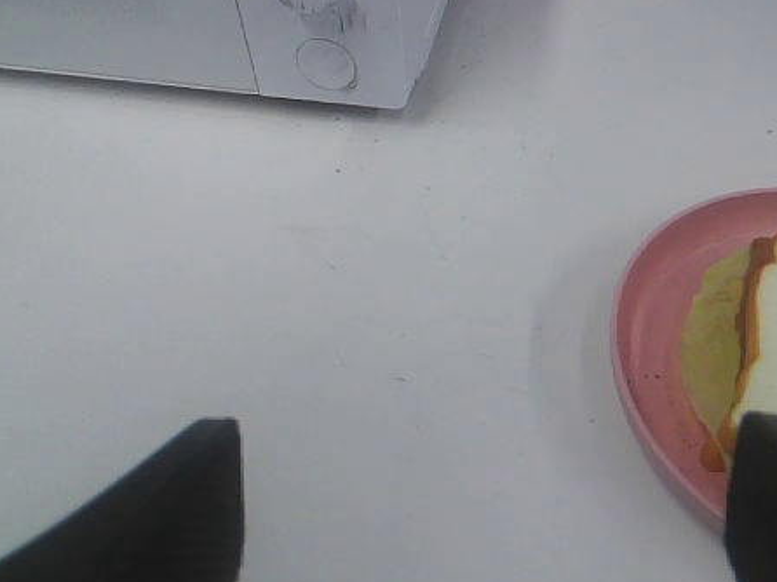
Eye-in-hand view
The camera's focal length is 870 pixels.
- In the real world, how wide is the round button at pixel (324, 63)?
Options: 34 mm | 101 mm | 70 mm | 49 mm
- 34 mm
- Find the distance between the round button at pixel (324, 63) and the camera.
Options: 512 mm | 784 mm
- 512 mm
